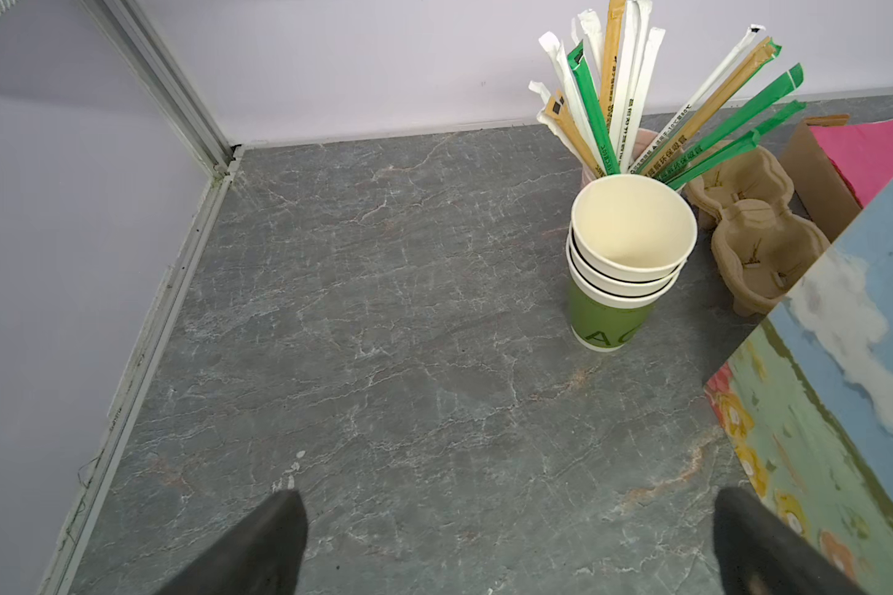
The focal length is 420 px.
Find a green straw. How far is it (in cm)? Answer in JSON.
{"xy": [576, 62], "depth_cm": 27.2}
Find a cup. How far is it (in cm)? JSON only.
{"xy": [609, 318], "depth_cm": 33.7}
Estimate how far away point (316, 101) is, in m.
0.583
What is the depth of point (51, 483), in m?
0.377
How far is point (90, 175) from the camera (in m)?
0.437
